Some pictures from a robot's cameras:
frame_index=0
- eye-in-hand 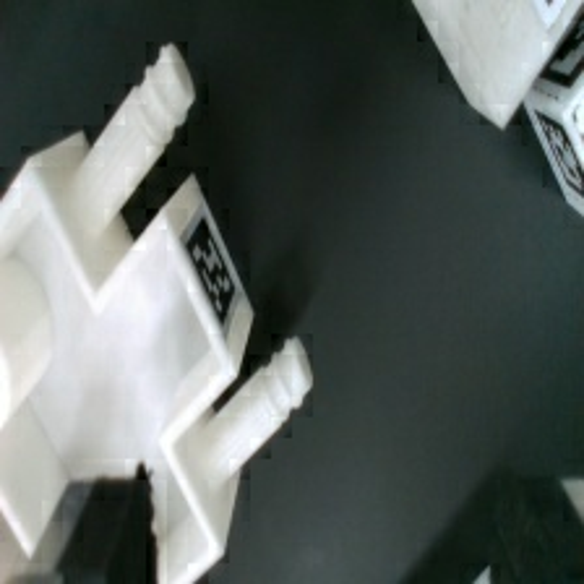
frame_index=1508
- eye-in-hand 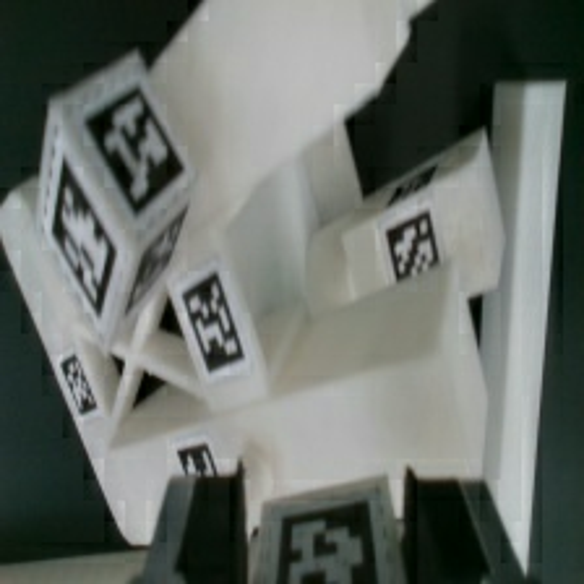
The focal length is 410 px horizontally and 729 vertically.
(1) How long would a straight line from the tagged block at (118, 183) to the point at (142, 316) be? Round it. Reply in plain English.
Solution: The real-world distance between the tagged block at (118, 183) and the point at (142, 316) is approximately 0.08 metres.
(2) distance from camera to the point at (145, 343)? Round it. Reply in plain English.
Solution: The point at (145, 343) appears at a camera distance of 0.19 metres.
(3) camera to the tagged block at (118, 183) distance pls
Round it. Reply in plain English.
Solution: The tagged block at (118, 183) lies at roughly 0.11 metres from the camera.
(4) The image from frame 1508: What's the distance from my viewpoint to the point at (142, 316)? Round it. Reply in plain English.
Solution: The point at (142, 316) lies at roughly 0.19 metres from the camera.
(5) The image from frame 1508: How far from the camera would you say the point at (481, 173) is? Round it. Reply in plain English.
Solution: In camera coordinates, the point at (481, 173) has a depth of 0.17 metres.
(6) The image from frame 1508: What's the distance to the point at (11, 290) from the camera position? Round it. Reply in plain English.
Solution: Along the camera's viewing axis, the point at (11, 290) is 0.23 metres out.
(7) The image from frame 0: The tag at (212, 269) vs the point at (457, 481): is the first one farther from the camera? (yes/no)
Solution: no
